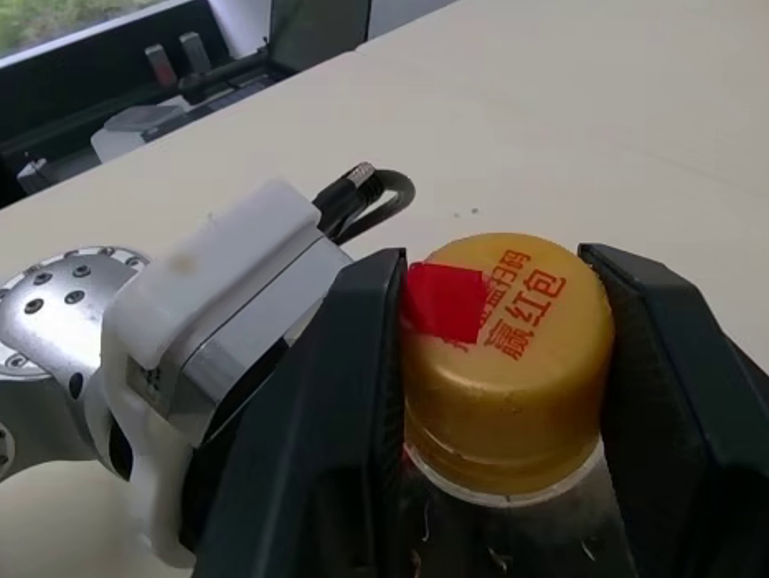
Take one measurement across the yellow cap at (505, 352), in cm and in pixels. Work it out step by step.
Actual span ≈ 3.5 cm
Edges: (485, 493), (523, 235)
Apparent span = sqrt((523 - 485)^2 + (493 - 235)^2) = 261 px
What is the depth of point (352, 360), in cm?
6.7
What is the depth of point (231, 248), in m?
0.123
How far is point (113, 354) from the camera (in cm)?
12.0
